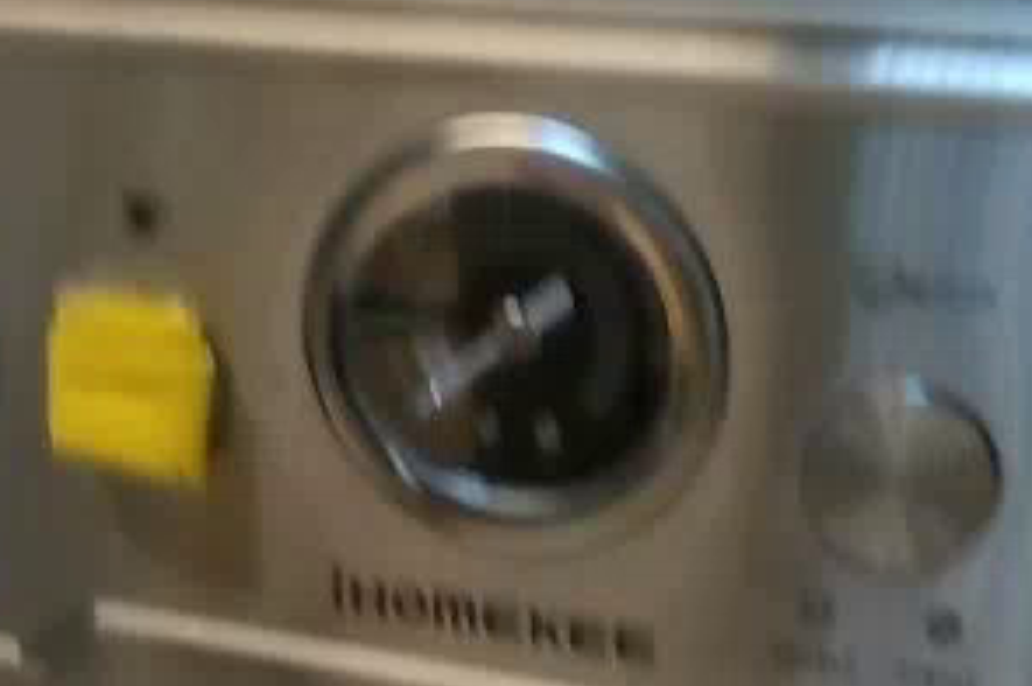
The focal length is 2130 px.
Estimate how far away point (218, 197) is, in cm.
24.2
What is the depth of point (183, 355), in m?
0.25
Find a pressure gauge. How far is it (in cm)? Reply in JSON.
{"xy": [516, 323], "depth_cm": 23.4}
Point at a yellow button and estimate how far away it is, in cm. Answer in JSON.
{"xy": [127, 351], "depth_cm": 25.1}
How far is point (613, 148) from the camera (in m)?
0.22
